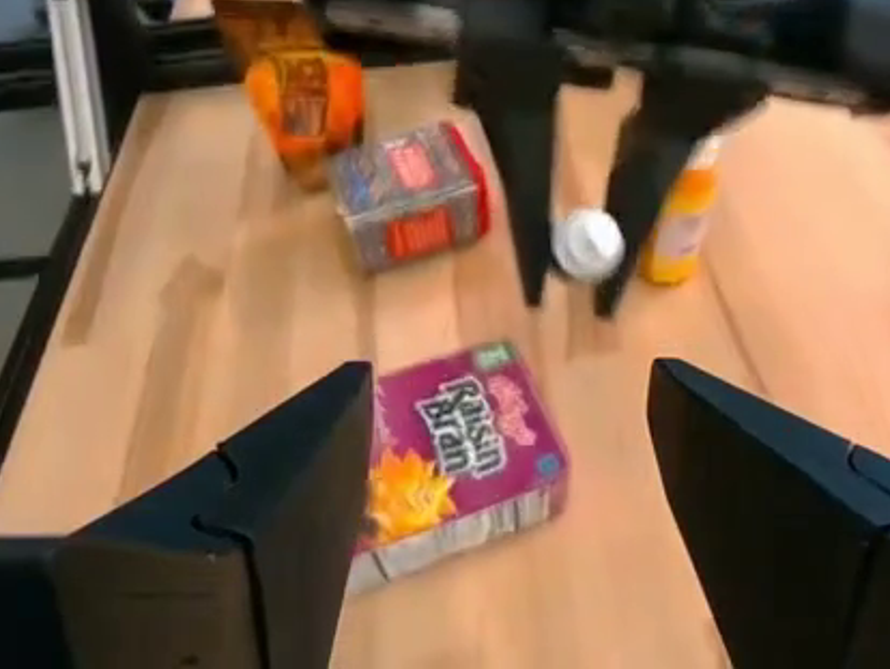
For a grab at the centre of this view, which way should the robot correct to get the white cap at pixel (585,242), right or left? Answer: Right
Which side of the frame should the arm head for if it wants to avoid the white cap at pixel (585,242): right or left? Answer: Left
